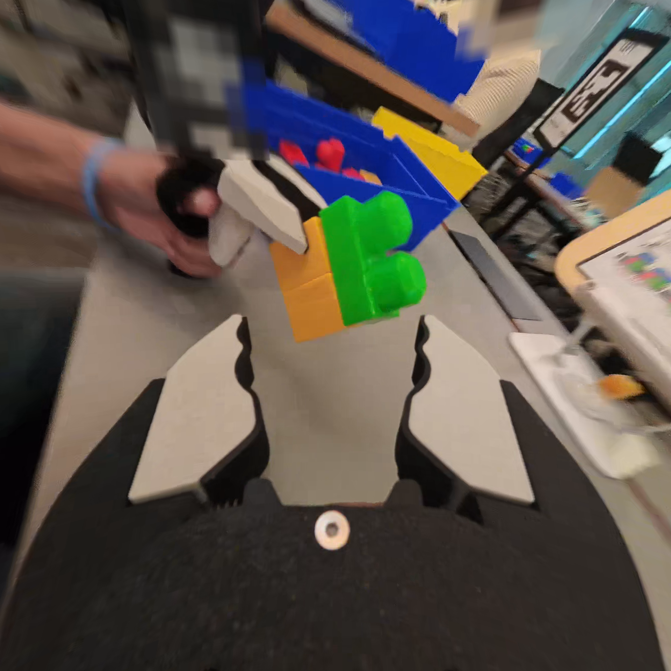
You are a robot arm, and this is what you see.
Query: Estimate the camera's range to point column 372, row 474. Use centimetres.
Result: 23.7 cm.
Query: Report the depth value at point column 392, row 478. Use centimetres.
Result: 24.2 cm.
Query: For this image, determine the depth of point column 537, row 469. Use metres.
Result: 0.063 m.
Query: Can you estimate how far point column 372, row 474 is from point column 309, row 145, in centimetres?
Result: 50.4 cm.
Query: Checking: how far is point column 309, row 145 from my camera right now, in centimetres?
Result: 47.5 cm.
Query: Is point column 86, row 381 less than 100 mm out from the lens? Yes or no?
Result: No.
